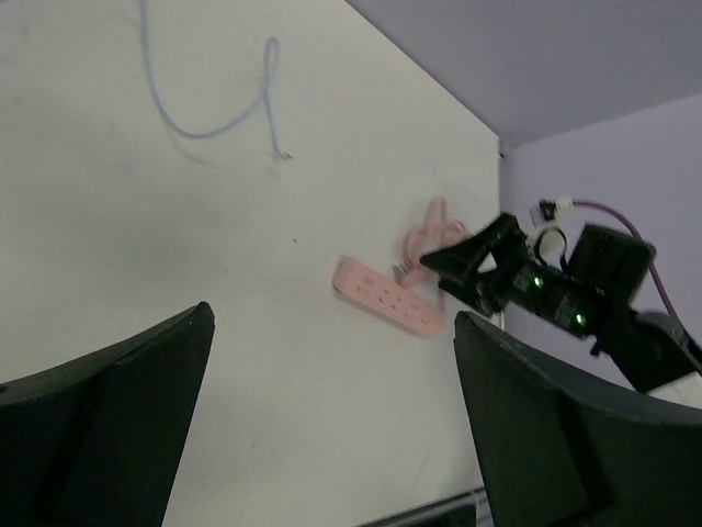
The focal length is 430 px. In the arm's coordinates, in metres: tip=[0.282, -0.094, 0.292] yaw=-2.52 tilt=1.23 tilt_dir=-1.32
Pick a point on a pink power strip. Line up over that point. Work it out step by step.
Pink power strip: pixel (357, 280)
Going straight down, the gripper lands at: (90, 331)
Gap right in the picture ~ 0.305 m
Gap up in the picture ~ 0.079 m
Picture right, in the arm's axes = (cos(yaw), sin(yaw)) = (cos(-2.52), sin(-2.52)) = (-0.813, -0.582)
Picture up, in the arm's axes = (-sin(yaw), cos(yaw)) = (0.582, -0.813)
Move = gap right * picture right + gap up * picture up = 0.305 * (-0.813, -0.582) + 0.079 * (0.582, -0.813) = (-0.202, -0.242) m
Target = tip + move = (0.282, -0.094) + (-0.202, -0.242) = (0.080, -0.336) m
Length of the move = sqrt((-0.202)**2 + (-0.242)**2) = 0.315 m
Lined up to begin with (within 0.02 m)? 0.315 >= 0.02, so no
